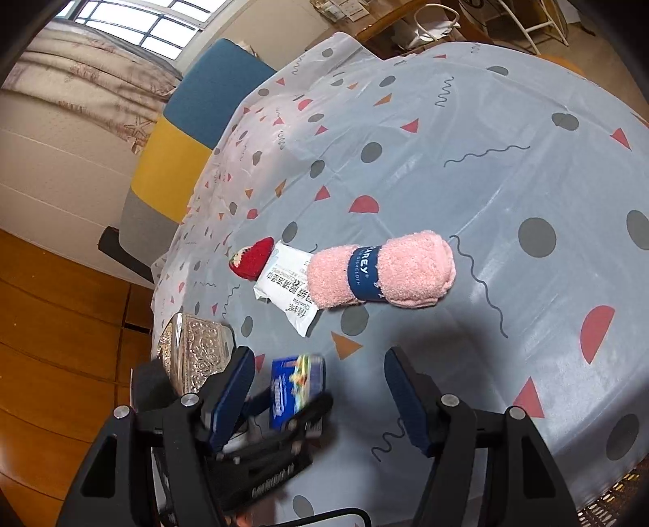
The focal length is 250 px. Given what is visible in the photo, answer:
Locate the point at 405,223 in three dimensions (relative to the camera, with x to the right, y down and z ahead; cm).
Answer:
(7.9, -5.4, 21.2)

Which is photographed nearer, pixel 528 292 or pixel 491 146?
pixel 528 292

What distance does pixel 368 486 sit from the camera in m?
0.150

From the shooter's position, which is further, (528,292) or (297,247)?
(297,247)

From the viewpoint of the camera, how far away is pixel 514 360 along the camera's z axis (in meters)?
0.117

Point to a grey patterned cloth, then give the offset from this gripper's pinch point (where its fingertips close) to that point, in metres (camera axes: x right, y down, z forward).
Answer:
[507, 183], offset (0.152, -0.118, 0.017)

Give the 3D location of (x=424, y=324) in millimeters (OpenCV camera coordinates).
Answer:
(80, 31, 174)

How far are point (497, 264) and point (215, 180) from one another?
79.6cm

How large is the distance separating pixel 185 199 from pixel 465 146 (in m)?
1.049

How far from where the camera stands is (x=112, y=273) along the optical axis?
4.489 ft

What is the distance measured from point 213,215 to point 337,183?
498 millimetres

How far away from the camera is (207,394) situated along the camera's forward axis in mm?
78

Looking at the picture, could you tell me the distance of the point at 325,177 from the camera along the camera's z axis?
0.320 metres

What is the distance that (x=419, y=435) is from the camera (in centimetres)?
6.6

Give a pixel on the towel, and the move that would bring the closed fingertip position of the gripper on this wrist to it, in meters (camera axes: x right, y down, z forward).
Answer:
(381, 272), offset (0.044, -0.044, 0.043)

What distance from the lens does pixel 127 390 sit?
1033mm

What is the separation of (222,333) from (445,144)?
0.383m

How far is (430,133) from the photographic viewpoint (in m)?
0.214

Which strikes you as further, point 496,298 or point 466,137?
point 466,137
